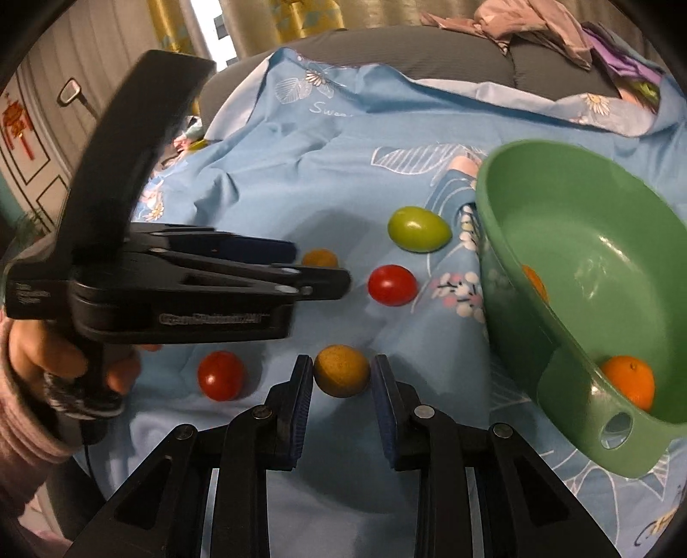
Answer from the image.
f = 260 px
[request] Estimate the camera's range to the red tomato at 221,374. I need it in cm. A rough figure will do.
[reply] roughly 14 cm
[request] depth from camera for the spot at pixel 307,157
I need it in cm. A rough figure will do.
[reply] roughly 26 cm
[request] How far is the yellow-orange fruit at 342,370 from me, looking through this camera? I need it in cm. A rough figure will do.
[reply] roughly 11 cm
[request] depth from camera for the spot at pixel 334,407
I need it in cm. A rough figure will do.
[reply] roughly 13 cm
